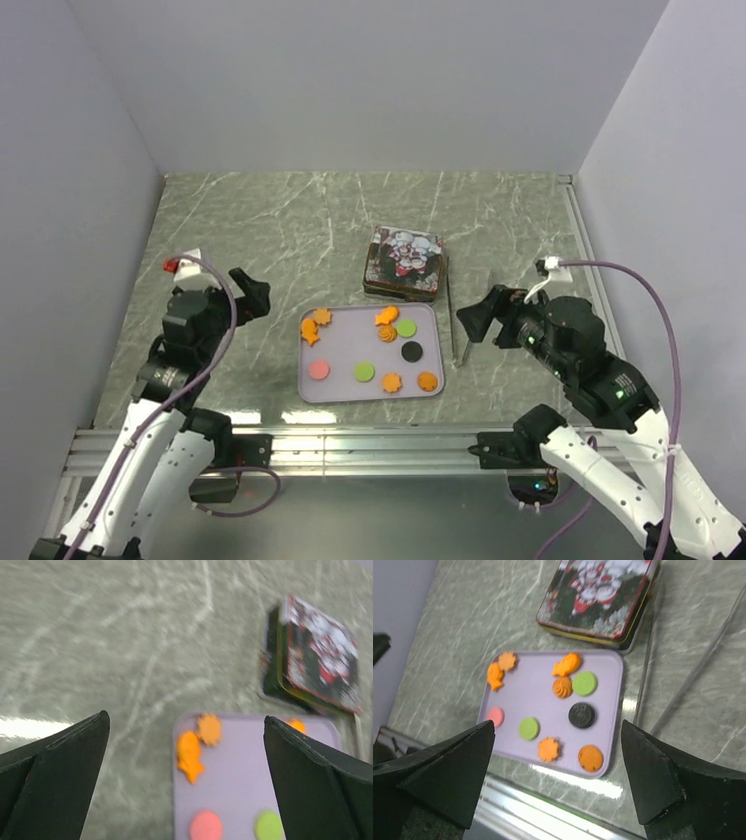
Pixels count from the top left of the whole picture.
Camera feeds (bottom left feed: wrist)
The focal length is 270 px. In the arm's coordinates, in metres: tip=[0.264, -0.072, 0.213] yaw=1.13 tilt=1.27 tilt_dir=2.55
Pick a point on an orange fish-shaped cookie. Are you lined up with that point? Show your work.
Orange fish-shaped cookie: pixel (191, 757)
Going straight down, the gripper lands at: (117, 755)
Gap right in the picture ≈ 0.085 m
Gap up in the picture ≈ 0.003 m
Picture right, in the arm's axes = (cos(yaw), sin(yaw)) = (cos(1.13), sin(1.13)) = (0.427, 0.904)
Picture up, in the arm's axes = (-sin(yaw), cos(yaw)) = (-0.904, 0.427)
Move = gap right · picture right + gap up · picture up = 0.085 · (0.427, 0.904) + 0.003 · (-0.904, 0.427) = (0.034, 0.078) m
Goal = tip + move = (0.264, -0.072) + (0.034, 0.078) = (0.298, 0.006) m
Distance to move = √(0.034² + 0.078²) = 0.085 m
Lined up (within 0.02 m)? 0.085 ≥ 0.02, so no
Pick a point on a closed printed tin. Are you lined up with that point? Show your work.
Closed printed tin: pixel (319, 655)
Going straight down, the gripper lands at: (117, 755)
Gap right in the picture ≈ 0.278 m
Gap up in the picture ≈ 0.163 m
Picture right, in the arm's axes = (cos(yaw), sin(yaw)) = (cos(1.13), sin(1.13)) = (0.427, 0.904)
Picture up, in the arm's axes = (-sin(yaw), cos(yaw)) = (-0.904, 0.427)
Move = gap right · picture right + gap up · picture up = 0.278 · (0.427, 0.904) + 0.163 · (-0.904, 0.427) = (-0.029, 0.321) m
Goal = tip + move = (0.264, -0.072) + (-0.029, 0.321) = (0.235, 0.249) m
Distance to move = √((-0.029)² + 0.321²) = 0.322 m
Lined up (within 0.02 m)? 0.322 ≥ 0.02, so no
